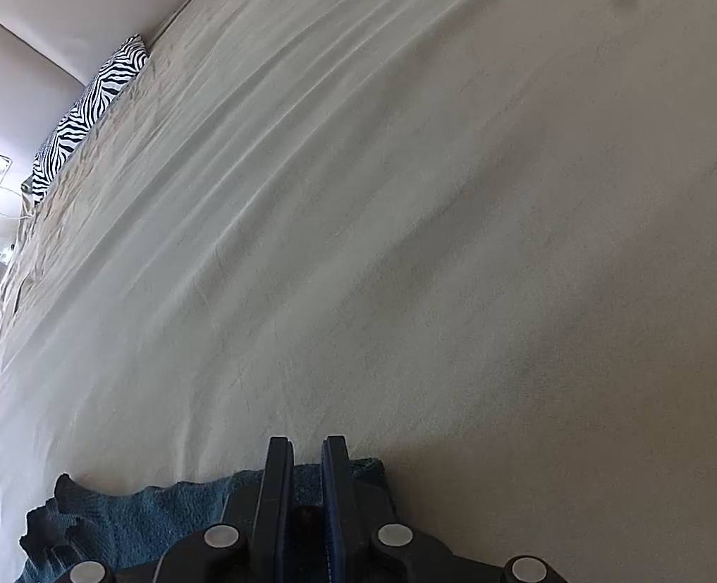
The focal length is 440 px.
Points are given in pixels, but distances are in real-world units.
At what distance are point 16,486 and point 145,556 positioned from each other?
0.327 meters

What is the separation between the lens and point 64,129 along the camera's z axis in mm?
1093

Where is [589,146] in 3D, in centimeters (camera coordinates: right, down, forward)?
(9.0, -5.7, 14.4)

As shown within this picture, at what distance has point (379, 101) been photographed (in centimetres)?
22.6

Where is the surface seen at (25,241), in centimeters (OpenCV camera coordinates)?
(-100.3, -18.3, 103.3)

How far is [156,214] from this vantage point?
14.21 inches

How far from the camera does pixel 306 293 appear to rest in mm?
200

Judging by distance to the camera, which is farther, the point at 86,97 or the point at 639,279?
the point at 86,97

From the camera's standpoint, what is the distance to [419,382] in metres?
0.150

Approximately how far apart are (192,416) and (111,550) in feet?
0.332

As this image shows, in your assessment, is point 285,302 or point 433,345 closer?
point 433,345

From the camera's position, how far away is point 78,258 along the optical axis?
19.59 inches

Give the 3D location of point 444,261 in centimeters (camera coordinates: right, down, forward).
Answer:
(3.3, -1.2, 16.4)

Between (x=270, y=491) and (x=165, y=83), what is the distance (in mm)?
798

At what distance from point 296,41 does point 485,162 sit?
0.267 metres

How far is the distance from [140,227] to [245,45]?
0.858 feet

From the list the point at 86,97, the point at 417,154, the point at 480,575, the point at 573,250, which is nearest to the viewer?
the point at 480,575

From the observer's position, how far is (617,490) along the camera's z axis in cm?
9.7

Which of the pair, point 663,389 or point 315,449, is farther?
point 315,449

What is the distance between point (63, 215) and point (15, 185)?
118.2cm

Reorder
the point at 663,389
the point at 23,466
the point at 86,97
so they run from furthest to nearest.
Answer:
the point at 86,97 → the point at 23,466 → the point at 663,389

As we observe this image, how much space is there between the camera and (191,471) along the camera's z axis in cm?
19.3

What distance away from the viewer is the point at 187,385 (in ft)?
0.740
